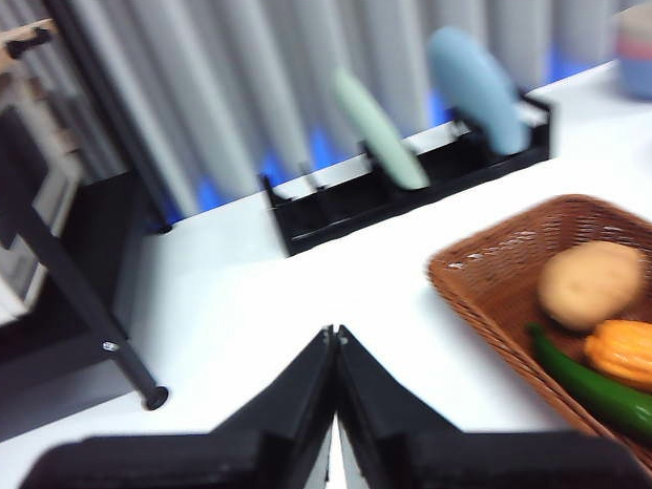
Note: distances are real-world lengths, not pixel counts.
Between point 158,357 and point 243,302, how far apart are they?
0.381 feet

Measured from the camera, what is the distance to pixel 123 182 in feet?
2.428

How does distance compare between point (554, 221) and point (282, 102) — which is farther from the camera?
point (282, 102)

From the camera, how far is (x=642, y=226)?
1.442 feet

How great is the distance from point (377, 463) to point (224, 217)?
763 mm

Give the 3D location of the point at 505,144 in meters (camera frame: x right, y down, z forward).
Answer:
(0.242, -0.135, 0.641)

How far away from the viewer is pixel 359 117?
1.889ft

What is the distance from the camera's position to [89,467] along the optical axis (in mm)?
52

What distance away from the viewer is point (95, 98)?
698 millimetres

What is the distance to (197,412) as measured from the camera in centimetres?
47.7

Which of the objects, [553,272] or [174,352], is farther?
[174,352]

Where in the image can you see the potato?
[589,283]

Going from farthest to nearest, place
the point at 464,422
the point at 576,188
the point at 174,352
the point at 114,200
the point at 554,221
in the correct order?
1. the point at 114,200
2. the point at 576,188
3. the point at 174,352
4. the point at 554,221
5. the point at 464,422

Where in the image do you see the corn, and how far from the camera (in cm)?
(630,353), 34.2 cm

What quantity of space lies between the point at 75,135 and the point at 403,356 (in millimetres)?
602

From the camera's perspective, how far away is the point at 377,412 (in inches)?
3.28

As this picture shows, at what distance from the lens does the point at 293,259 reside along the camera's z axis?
656 millimetres

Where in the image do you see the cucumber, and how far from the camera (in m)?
[594, 386], 0.346 m

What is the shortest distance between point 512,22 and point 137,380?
825mm

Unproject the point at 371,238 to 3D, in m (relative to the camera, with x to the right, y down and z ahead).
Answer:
(0.062, -0.008, 0.649)
